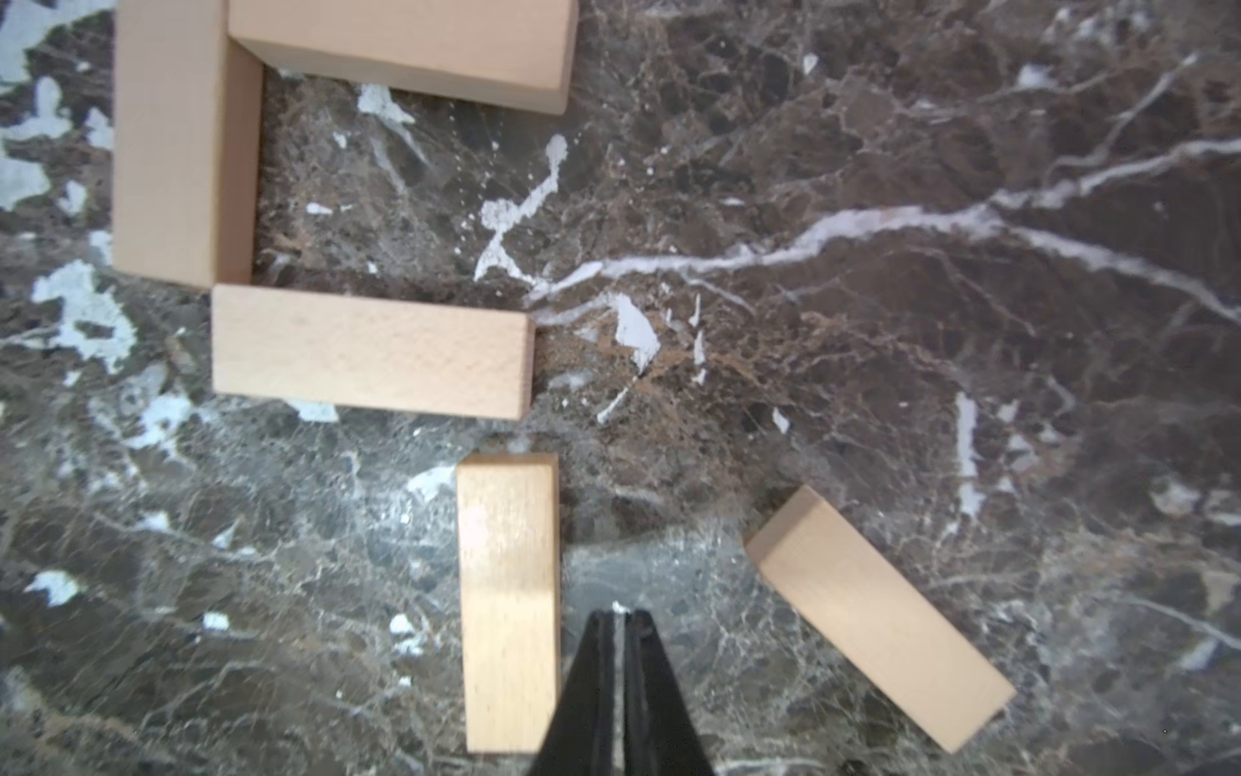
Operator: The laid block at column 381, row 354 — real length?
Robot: About 9 centimetres
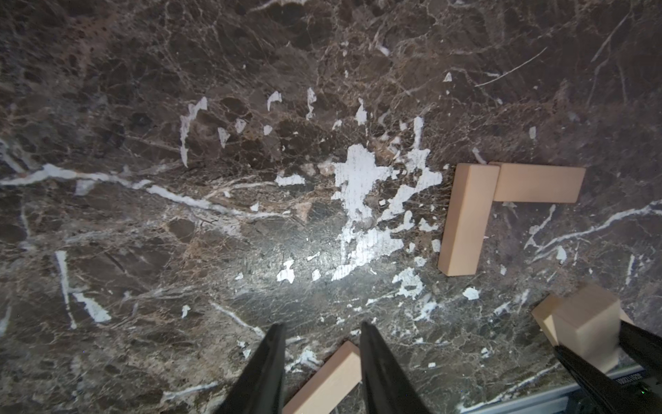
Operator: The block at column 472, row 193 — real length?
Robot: About 9 centimetres
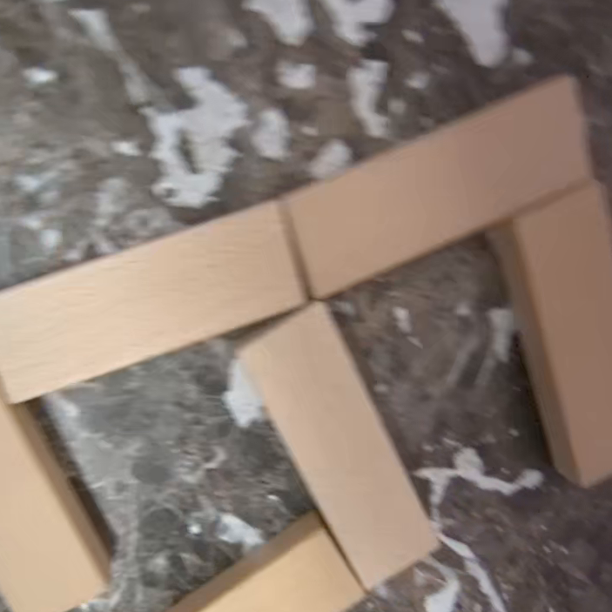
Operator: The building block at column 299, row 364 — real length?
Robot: About 9 centimetres
